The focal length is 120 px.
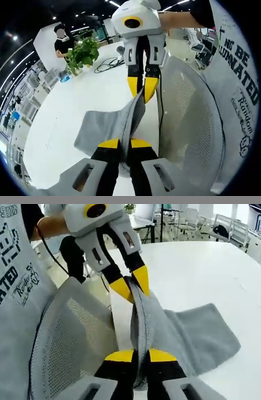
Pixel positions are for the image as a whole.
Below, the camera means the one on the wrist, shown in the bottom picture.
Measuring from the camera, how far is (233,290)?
1.171 ft

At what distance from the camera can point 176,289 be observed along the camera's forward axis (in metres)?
0.395

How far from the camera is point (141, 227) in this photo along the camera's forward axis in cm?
66.5

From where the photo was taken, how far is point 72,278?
0.255 m

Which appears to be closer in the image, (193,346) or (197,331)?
(193,346)

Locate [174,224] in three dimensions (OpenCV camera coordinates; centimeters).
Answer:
(113.2, -199.5, 245.5)

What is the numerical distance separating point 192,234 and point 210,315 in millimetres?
3685

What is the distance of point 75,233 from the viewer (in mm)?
125

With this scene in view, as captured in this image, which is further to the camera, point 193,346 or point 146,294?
point 193,346

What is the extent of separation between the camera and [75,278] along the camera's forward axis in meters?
0.269

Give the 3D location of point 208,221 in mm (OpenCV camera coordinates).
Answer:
(2212, -2288, 2257)

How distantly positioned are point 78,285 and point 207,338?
0.357 meters

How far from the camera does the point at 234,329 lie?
25.1 cm

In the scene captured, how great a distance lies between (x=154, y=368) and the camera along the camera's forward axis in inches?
2.94

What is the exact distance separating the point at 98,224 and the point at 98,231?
0.018 m

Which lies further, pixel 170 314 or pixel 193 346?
pixel 170 314

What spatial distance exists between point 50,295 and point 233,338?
1.550 ft
